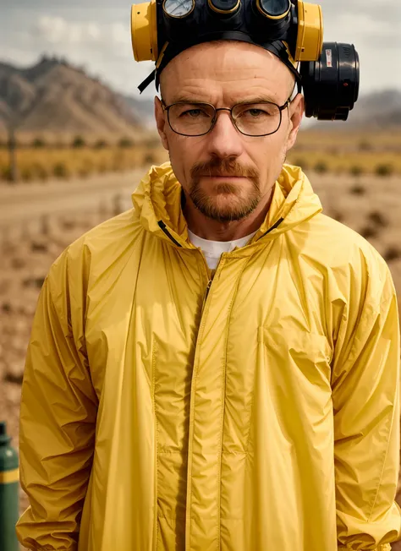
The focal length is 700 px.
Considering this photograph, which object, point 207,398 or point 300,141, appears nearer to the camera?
point 207,398

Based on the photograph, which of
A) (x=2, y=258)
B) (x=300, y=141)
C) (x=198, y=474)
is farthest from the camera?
(x=300, y=141)

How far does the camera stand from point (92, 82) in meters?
64.5

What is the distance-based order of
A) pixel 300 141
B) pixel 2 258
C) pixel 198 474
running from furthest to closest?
pixel 300 141 > pixel 2 258 > pixel 198 474

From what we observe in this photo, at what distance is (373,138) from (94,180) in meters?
42.2

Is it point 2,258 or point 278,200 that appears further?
point 2,258

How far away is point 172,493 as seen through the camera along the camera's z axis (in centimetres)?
179

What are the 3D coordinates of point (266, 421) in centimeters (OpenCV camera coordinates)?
(17, 36, 174)

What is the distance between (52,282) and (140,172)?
30170 millimetres

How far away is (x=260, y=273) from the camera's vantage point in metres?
1.84

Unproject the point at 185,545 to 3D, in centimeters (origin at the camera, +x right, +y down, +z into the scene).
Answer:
(-4, 67, 174)

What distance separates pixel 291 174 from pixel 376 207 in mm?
17654

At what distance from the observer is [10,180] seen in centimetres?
2420

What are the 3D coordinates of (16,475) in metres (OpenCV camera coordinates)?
(-0.92, 1.00, 3.50)

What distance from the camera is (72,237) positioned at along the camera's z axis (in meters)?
15.3

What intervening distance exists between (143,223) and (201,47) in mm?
481

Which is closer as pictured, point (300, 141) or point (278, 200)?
point (278, 200)

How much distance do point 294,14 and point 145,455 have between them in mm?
1196

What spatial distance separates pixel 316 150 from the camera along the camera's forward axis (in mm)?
50688

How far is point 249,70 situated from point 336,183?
22.9 meters

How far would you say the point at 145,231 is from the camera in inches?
78.7

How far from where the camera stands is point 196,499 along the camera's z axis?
5.69ft

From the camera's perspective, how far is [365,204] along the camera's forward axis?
19203mm
